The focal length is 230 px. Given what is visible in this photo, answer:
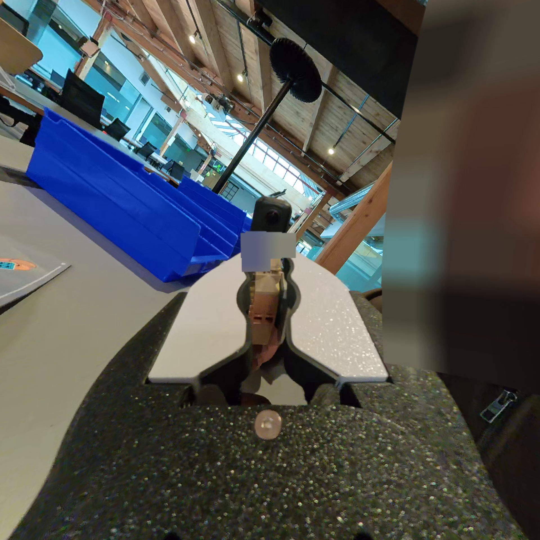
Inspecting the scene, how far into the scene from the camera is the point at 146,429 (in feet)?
0.168

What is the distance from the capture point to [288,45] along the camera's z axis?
1299mm

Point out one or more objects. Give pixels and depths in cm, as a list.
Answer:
- grey desk (58, 336): 16.4 cm

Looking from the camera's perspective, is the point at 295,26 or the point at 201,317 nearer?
the point at 201,317

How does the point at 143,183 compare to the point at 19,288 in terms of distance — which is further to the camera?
the point at 143,183

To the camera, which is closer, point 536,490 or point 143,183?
point 536,490

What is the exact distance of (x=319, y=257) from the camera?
6.221 feet

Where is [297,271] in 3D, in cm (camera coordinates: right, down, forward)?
(1.3, 0.1, 10.7)

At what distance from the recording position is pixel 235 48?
4144 millimetres

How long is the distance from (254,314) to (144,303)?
0.176m

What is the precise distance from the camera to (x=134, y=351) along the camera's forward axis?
70mm

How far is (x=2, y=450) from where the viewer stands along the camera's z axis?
0.103m

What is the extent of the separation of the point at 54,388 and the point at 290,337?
157mm

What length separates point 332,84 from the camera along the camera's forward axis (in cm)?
338.8

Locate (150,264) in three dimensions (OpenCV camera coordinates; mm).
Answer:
(-174, -8, 330)

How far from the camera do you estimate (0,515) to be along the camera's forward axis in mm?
89

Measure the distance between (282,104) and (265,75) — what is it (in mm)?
648

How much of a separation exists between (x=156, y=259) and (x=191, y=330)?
286 millimetres
